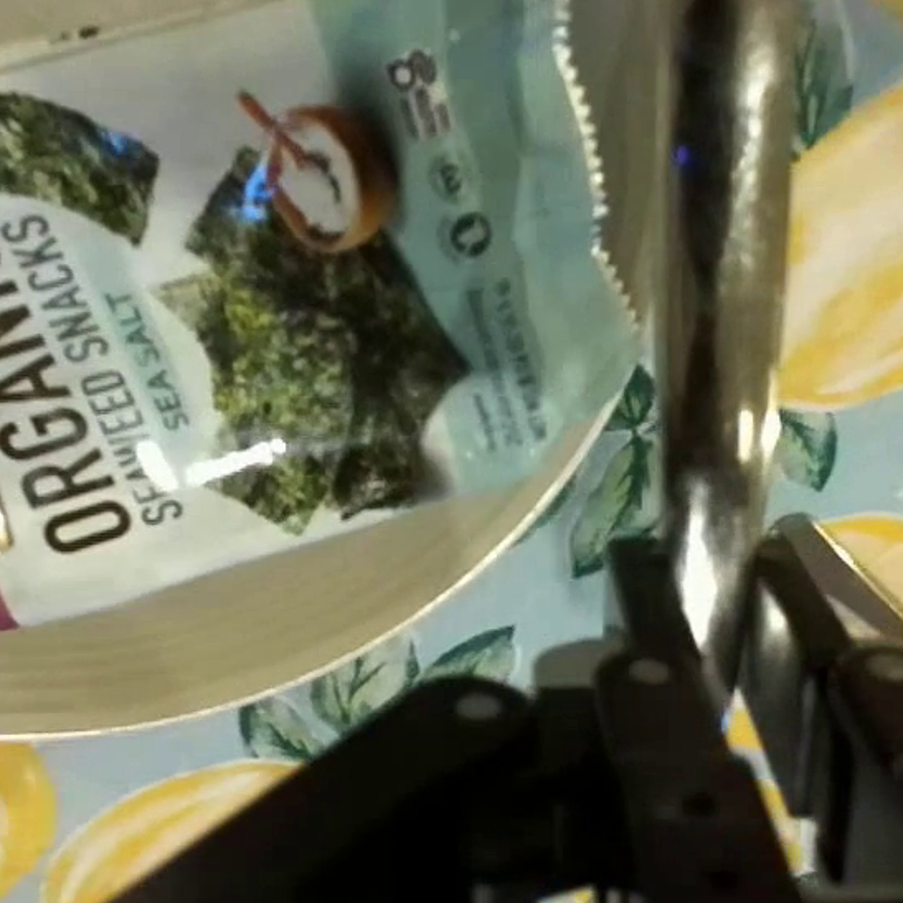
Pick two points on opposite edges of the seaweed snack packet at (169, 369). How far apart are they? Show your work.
True size ≈ 8.4 cm
Edges: (73, 35), (226, 565)
Apparent size = √((226 − 73)² + (565 − 35)²) = 552 px
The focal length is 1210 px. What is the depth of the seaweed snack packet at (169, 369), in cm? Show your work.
Depth = focal length × true size / apparent size = 1210 × 8.4 / 552 = 18.4 cm
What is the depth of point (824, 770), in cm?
13.1
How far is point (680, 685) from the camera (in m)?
0.12
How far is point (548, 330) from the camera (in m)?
0.19
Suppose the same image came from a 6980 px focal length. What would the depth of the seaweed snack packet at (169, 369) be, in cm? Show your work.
Depth = focal length × true size / apparent size = 6980 × 8.4 / 552 = 106.2 cm
